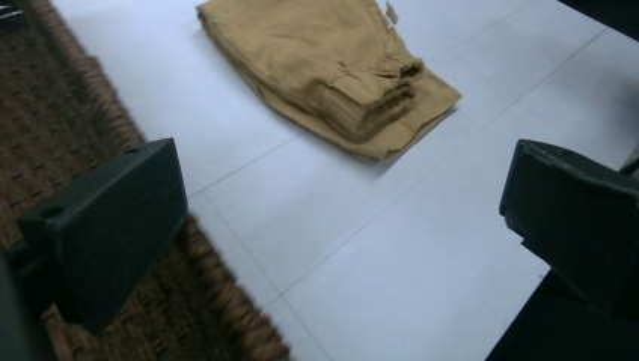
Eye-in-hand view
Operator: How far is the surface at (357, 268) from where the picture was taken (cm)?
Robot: 21.5 centimeters
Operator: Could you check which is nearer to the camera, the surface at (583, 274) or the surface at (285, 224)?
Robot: The surface at (583, 274)
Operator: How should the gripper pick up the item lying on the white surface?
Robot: Pinch the folded layers together and lift gently.
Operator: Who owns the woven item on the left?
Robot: The photo can't tell.
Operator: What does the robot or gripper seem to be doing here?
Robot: It seems to be handling laundry, moving clothing to or from a basket.
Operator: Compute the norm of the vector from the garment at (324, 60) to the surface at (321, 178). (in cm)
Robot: 9.9 centimeters
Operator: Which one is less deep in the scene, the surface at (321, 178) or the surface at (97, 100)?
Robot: The surface at (97, 100)
